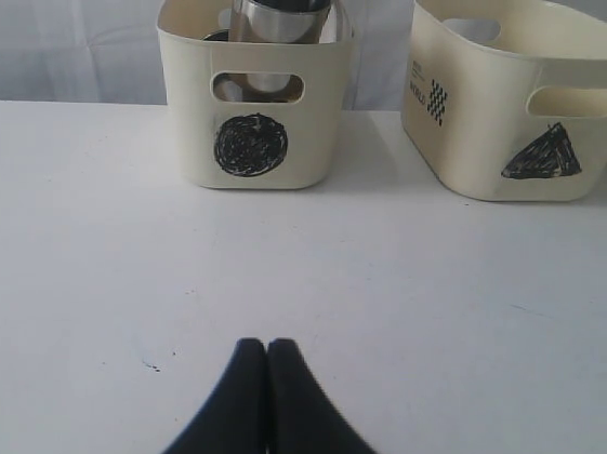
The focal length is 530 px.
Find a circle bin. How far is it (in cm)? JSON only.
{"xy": [235, 143], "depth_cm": 47.8}
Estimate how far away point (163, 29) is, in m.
0.439
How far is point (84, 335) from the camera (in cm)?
35.0
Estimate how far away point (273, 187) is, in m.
0.511
